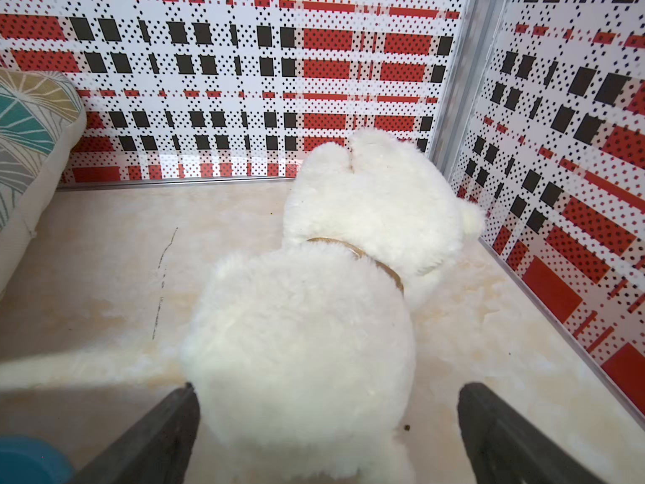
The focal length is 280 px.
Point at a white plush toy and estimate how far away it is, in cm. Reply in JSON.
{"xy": [299, 352], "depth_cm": 11.8}
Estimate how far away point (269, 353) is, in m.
0.118
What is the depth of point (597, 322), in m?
0.291
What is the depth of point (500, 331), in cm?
25.1
